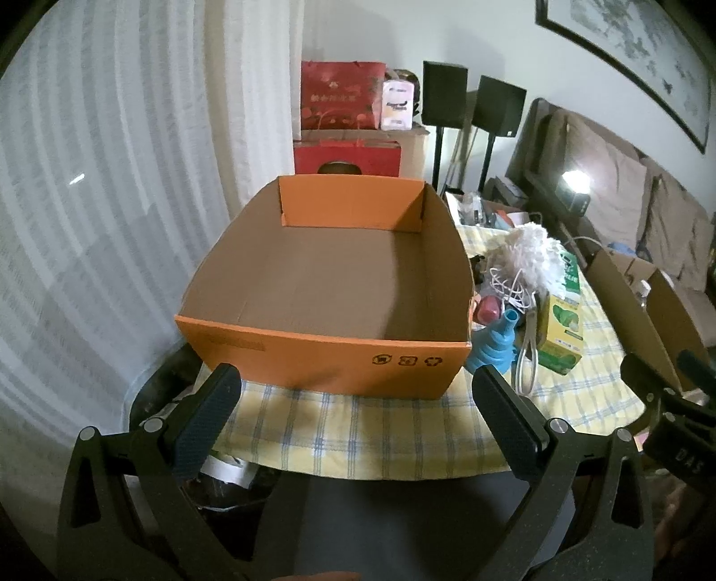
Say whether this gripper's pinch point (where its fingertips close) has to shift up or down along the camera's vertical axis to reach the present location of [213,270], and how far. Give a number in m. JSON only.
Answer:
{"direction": "up", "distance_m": 0.054}

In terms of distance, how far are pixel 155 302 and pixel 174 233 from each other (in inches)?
5.13

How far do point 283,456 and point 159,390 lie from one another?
15.87 inches

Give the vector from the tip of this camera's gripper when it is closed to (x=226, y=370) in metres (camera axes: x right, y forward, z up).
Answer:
(-0.049, -0.037, 0.004)

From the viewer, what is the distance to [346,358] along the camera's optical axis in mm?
201

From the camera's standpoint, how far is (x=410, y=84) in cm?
64.1

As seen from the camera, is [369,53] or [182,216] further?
[369,53]

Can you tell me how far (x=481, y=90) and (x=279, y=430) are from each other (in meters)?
1.152

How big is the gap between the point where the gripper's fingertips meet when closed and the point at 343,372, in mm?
93

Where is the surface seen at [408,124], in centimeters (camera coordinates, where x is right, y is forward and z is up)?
(16.2, 72.9, 50.1)

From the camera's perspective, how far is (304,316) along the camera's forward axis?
321 millimetres

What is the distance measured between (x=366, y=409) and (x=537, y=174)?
1161 millimetres

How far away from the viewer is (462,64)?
78.9 centimetres

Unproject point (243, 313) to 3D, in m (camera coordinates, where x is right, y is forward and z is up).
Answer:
(-0.137, 0.319, -0.031)

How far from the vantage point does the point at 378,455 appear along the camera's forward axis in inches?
8.23

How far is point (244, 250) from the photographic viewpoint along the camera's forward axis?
1.079 ft

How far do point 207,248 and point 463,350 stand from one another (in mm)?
468

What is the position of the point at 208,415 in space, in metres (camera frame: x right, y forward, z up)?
(-0.049, 0.076, -0.042)

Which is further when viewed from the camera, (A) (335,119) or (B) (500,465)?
(A) (335,119)

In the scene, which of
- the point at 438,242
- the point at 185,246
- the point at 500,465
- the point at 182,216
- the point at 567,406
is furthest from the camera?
the point at 185,246

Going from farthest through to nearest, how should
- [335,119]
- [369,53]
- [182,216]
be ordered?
[369,53] > [335,119] > [182,216]

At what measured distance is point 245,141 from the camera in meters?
0.362

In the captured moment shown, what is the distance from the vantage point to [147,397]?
0.392 metres

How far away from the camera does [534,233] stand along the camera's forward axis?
37.0 cm

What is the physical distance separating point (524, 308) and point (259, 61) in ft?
1.846

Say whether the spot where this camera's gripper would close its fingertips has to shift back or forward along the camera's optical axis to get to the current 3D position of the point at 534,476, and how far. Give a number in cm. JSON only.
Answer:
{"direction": "back", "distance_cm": 7.9}
